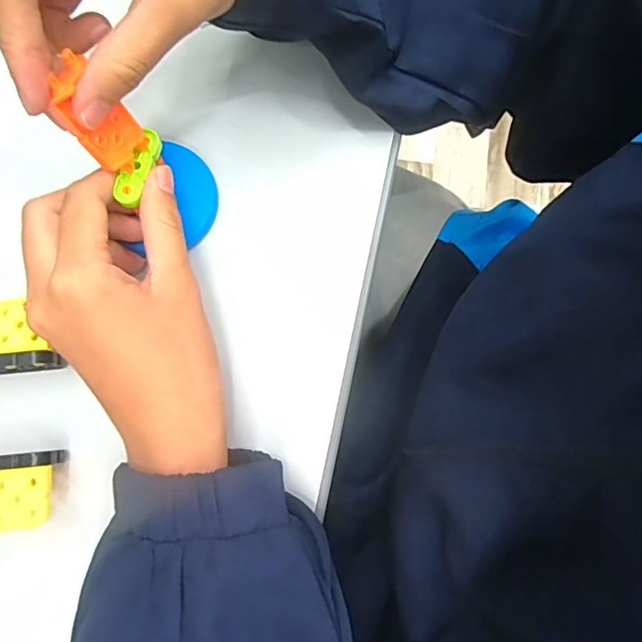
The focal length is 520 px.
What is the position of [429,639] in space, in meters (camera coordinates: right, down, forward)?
(0.064, 0.187, 0.309)

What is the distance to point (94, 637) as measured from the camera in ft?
0.65

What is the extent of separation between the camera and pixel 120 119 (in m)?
0.22

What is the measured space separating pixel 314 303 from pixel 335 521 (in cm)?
16.0

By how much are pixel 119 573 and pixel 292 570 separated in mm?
67

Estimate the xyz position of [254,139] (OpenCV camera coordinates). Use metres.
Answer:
(-0.037, -0.100, 0.288)

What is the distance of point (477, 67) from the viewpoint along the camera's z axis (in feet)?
0.94

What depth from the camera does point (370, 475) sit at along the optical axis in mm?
368

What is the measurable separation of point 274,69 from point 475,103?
0.12 meters

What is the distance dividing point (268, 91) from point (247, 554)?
238 mm

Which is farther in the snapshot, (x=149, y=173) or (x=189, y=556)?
(x=149, y=173)

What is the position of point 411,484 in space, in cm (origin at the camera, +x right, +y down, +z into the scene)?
(5.5, 10.0, 32.1)

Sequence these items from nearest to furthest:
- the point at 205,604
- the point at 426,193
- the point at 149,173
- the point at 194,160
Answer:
the point at 205,604, the point at 149,173, the point at 194,160, the point at 426,193

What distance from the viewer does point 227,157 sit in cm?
28.3

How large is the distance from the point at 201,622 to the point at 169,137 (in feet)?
0.77

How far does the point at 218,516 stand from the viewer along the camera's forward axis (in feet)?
0.65

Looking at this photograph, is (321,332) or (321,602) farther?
(321,332)

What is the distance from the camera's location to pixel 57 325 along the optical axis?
7.99 inches

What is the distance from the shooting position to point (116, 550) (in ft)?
0.68

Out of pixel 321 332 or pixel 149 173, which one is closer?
pixel 149 173

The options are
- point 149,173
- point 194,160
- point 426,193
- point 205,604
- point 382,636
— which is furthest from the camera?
point 426,193

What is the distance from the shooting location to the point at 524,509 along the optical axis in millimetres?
273

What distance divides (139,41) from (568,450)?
26.7 centimetres
